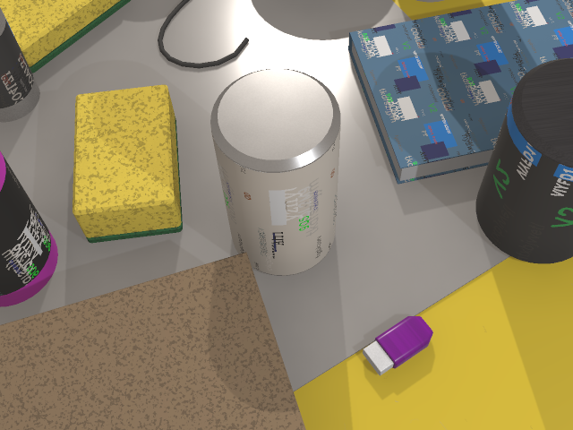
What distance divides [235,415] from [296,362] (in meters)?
0.081

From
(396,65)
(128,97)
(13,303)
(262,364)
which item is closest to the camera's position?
(262,364)

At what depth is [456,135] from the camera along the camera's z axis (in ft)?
1.604

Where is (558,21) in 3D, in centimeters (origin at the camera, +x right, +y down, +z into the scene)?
(19.7, -14.0, 53.8)

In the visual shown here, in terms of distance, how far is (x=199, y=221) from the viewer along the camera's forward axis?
48.3 centimetres

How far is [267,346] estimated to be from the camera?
37.6 centimetres

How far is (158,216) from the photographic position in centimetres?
45.9

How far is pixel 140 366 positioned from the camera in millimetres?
373

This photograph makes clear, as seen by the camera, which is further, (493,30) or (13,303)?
(493,30)

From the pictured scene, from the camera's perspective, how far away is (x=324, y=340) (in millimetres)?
439

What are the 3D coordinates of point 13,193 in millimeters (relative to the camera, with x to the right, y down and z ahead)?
(-148, -12, 403)

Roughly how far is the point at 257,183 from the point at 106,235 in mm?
144

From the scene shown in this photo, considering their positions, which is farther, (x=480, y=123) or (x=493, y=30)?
(x=493, y=30)

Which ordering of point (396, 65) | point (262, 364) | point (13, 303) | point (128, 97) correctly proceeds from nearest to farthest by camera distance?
point (262, 364) < point (13, 303) < point (128, 97) < point (396, 65)

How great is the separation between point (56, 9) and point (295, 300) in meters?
0.285

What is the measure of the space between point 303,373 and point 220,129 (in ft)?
0.501

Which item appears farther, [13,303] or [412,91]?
[412,91]

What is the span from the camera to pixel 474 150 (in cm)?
48.2

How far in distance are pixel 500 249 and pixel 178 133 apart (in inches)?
9.07

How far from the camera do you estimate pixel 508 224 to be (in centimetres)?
43.7

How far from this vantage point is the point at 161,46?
1.833ft

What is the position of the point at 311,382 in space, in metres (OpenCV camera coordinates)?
(0.014, 0.097, 0.428)

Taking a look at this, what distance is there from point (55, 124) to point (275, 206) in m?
0.220
